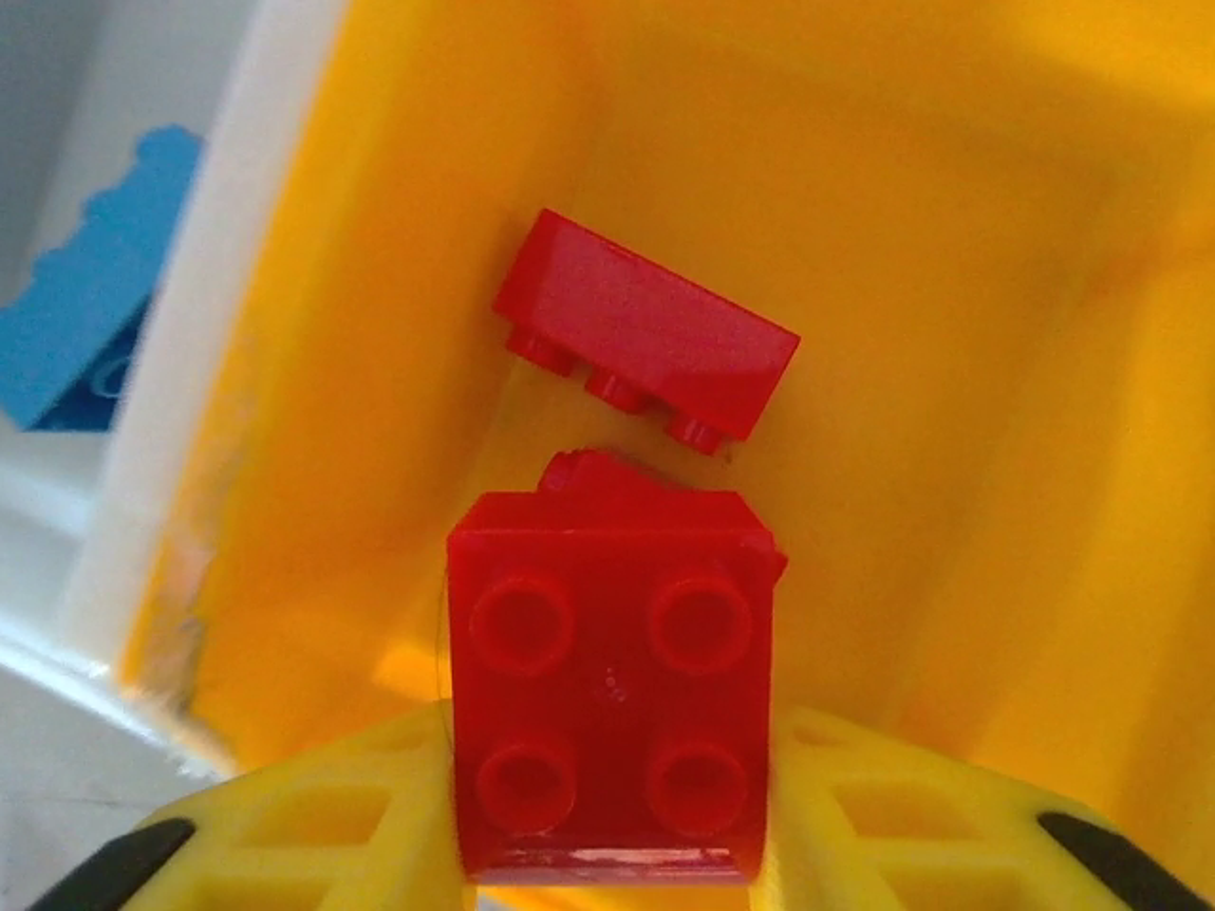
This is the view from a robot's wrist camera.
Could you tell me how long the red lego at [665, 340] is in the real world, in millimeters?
Approximately 47 millimeters.
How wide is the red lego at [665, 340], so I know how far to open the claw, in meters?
About 0.023 meters across.
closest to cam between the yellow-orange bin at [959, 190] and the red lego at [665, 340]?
The red lego is in front.
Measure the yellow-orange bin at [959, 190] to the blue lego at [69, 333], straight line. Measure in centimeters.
Roughly 17.3 centimeters.
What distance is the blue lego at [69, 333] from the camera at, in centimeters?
13.9 centimeters or so.
